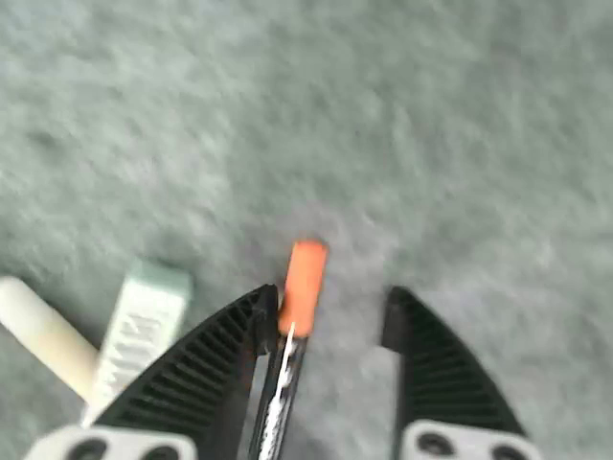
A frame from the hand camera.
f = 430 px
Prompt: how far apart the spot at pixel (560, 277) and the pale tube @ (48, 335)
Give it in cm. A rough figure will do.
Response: 15 cm

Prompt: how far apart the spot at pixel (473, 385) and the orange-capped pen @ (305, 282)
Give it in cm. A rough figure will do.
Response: 5 cm

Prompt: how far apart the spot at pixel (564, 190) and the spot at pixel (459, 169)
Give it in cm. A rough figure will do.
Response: 3 cm

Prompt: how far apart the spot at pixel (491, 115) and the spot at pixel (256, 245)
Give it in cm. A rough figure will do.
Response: 7 cm

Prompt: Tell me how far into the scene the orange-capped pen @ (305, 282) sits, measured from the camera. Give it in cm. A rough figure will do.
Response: 12 cm

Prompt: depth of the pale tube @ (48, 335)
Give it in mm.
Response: 124 mm

